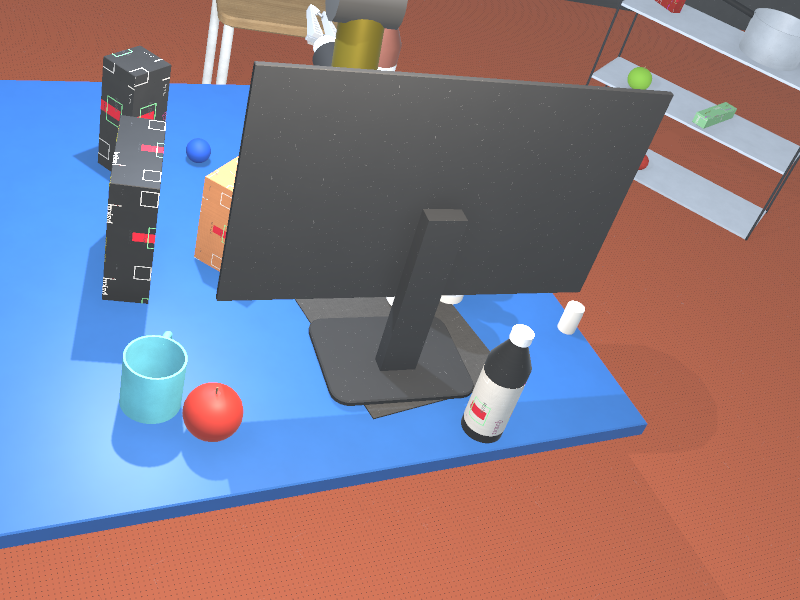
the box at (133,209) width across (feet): 0.2
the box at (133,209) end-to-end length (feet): 0.9
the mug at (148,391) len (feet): 0.4
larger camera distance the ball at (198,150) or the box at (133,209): ball
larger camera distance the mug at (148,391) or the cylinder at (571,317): cylinder
